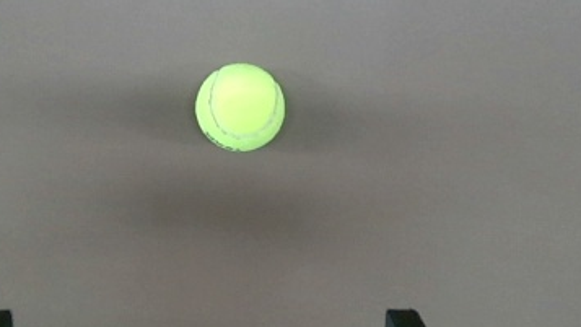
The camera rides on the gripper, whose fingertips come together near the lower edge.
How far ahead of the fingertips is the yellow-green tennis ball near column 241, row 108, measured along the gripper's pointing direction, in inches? Still 11.7 in.
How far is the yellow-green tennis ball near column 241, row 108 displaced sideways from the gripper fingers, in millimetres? Estimate: 10 mm to the right.
